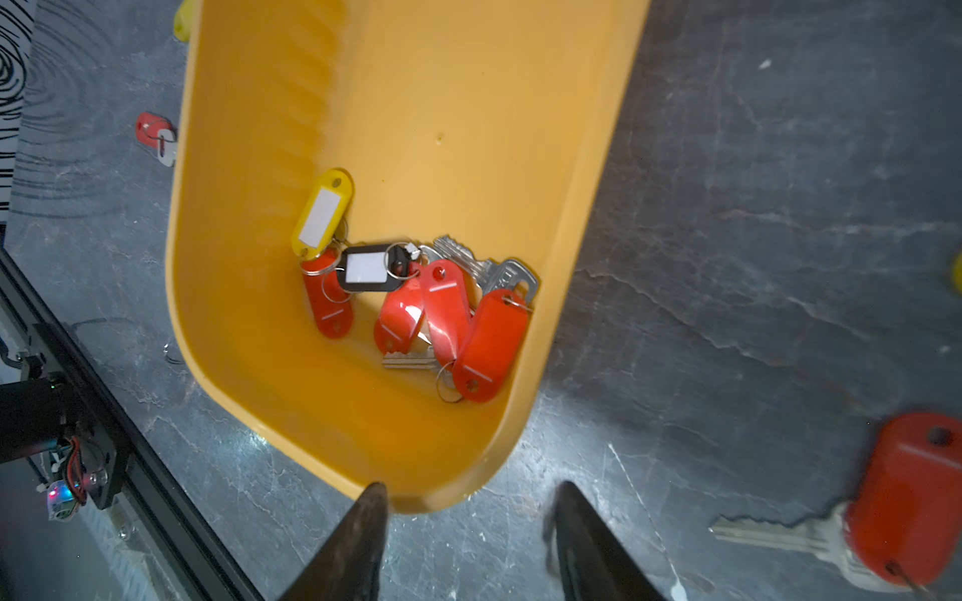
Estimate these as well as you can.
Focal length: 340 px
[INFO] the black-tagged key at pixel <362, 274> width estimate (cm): 2.2
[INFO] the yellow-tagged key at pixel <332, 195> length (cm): 5.0
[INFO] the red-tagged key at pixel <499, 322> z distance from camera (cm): 14.6
